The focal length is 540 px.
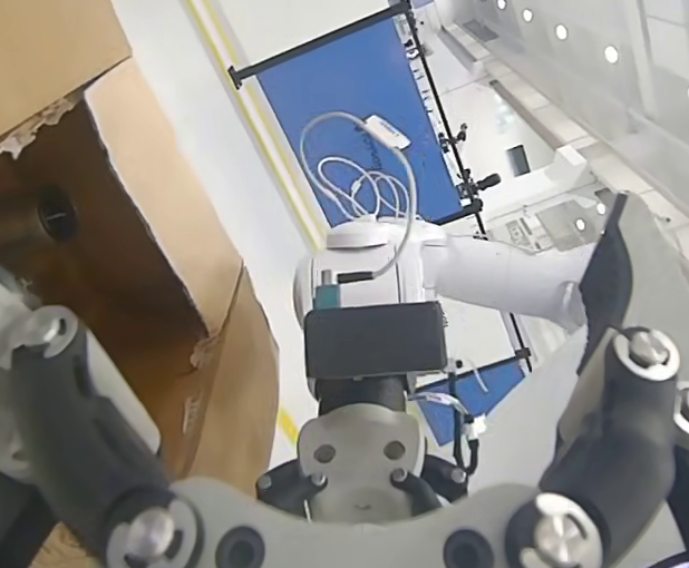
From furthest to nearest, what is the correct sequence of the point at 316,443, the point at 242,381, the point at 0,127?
the point at 242,381 > the point at 316,443 > the point at 0,127

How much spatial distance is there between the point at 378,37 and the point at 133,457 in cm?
316.1

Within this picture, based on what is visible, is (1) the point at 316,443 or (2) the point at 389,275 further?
(2) the point at 389,275

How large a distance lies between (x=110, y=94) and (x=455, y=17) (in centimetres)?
837.0

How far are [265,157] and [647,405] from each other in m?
3.46

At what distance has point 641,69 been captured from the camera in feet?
20.02

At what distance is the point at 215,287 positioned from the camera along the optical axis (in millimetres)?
489

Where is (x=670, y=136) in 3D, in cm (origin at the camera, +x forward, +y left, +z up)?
(623.6, -404.8, 177.9)

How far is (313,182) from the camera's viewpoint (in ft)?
11.42

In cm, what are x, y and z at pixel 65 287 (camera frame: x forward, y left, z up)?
(51.7, 26.5, -0.4)

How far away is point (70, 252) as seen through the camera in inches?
20.52

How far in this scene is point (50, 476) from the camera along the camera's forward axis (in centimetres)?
7.2

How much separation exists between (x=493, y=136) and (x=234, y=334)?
7330 millimetres

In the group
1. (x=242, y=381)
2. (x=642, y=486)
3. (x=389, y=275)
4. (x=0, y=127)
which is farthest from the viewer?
(x=242, y=381)

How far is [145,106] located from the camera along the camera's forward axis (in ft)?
1.43

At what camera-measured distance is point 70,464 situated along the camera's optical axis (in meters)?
0.07

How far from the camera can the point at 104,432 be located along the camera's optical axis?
7.5 cm

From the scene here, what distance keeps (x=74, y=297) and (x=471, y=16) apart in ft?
27.68

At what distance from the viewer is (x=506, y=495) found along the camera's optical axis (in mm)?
69

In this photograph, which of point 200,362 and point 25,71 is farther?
point 200,362

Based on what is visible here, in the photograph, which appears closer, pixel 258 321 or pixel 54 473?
pixel 54 473

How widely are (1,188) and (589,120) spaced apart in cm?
808.7

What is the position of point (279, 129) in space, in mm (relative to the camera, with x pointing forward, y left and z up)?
(3286, 416, 964)
